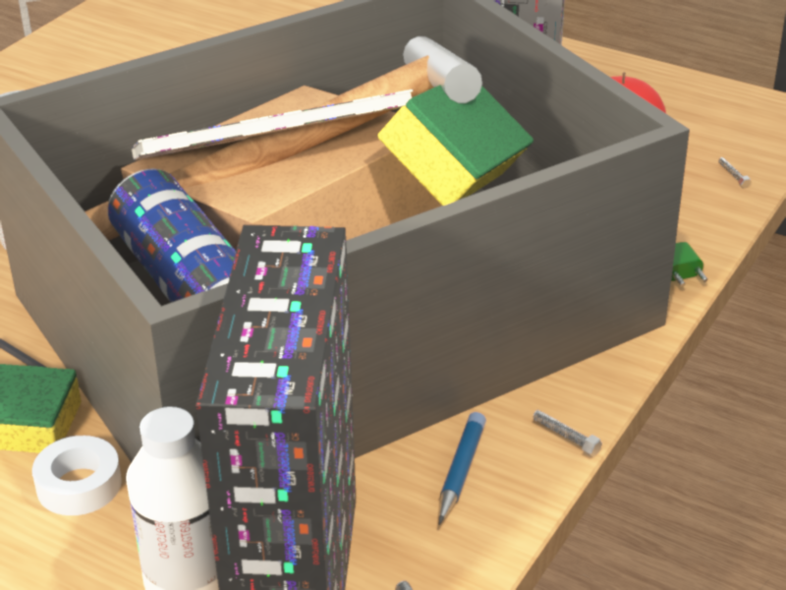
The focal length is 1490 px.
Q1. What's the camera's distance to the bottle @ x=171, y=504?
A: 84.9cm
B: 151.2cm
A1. A

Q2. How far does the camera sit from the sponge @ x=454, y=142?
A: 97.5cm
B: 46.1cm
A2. A

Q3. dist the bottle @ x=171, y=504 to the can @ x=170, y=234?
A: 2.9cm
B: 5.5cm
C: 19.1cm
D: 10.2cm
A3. C

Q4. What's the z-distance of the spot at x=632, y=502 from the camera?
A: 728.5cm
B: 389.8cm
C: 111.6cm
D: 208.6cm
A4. D

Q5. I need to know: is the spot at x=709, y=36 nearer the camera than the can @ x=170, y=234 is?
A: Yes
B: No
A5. B

